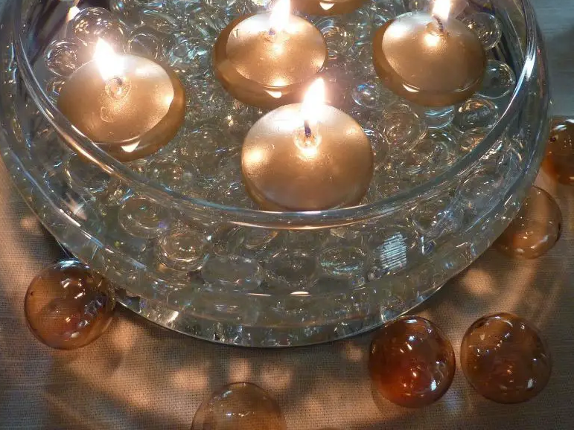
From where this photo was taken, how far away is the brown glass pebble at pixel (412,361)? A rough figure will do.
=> 30 cm
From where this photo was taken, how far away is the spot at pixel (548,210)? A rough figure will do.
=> 34 cm
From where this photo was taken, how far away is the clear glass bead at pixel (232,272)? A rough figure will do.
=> 30 cm
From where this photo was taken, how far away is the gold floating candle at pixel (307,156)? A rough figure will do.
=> 30 cm
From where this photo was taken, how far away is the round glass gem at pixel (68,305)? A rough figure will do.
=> 30 cm
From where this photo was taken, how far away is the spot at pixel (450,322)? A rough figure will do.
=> 32 cm
